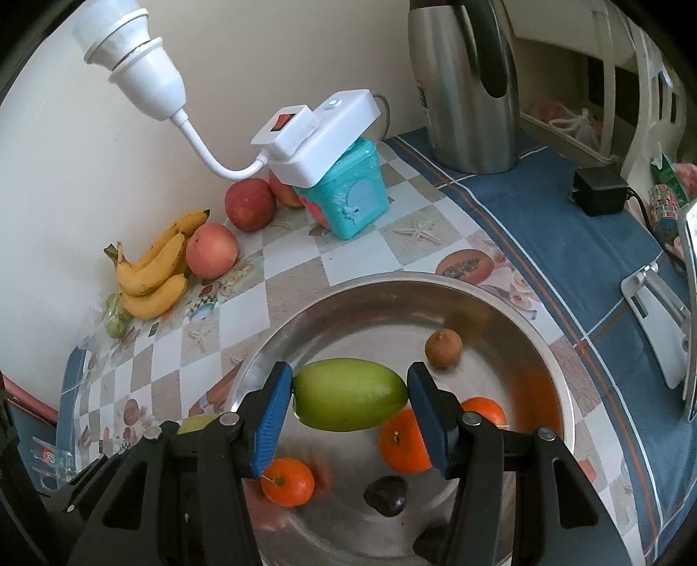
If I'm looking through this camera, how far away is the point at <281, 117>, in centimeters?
16.6 cm.
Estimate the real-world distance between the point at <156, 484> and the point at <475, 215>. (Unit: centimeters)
My estimate is 29.3 cm.
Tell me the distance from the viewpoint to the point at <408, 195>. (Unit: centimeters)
28.4 cm.
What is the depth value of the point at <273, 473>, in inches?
Close to 5.7 in.
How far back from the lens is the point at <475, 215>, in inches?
About 9.2 in.
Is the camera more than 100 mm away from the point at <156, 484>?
no
